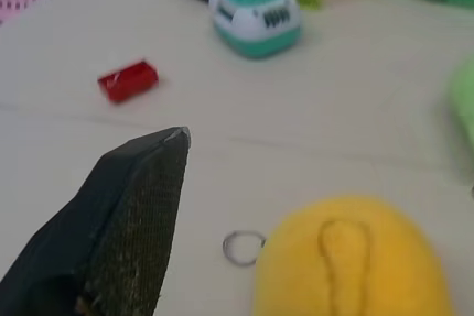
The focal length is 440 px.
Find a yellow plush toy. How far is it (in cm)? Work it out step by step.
Position in the image: (352, 285)
Endpoints: (256, 279), (443, 279)
Apparent size = 443 − 256 = 187 px
True size ≈ 5.9 cm
Depth = focal length × true size ÷ apparent size = 440 × 5.9 ÷ 187 = 13.9 cm
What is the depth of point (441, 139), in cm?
23.9
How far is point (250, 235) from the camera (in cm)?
19.2
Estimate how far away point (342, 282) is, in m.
0.127
